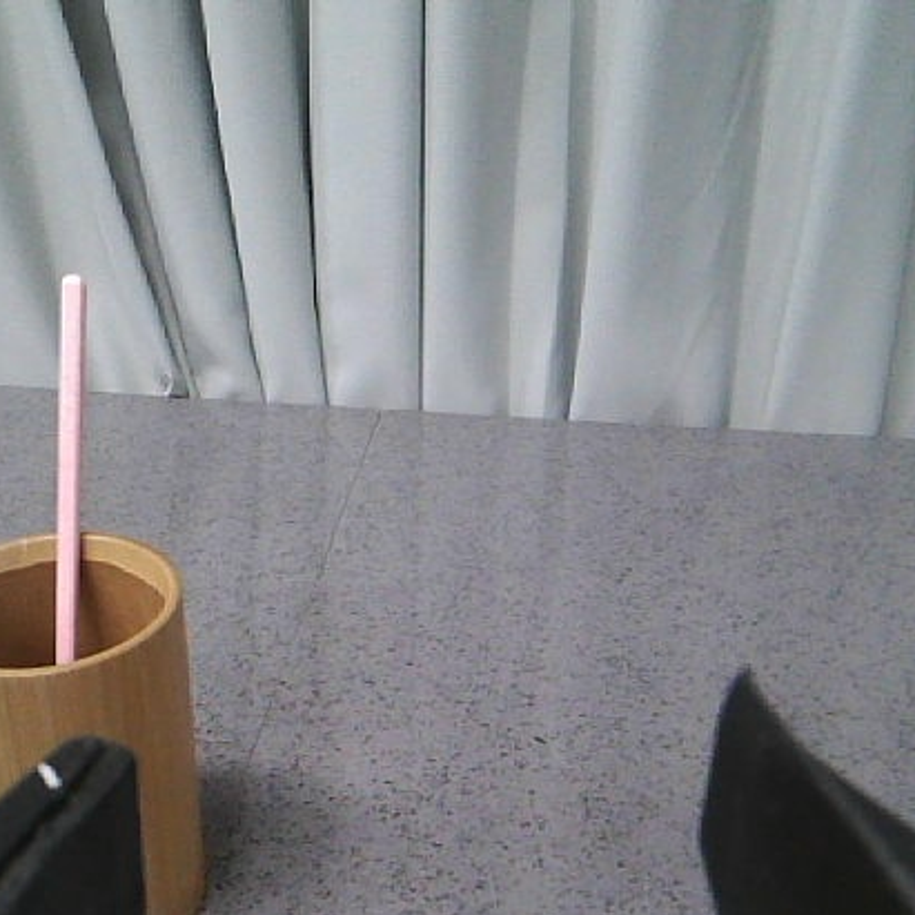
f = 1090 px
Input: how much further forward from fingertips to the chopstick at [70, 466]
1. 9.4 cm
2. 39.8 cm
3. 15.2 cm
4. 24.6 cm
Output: 4
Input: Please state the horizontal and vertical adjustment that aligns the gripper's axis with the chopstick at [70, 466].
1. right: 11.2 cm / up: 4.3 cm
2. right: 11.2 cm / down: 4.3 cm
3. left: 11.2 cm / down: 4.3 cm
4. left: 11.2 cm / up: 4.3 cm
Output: 3
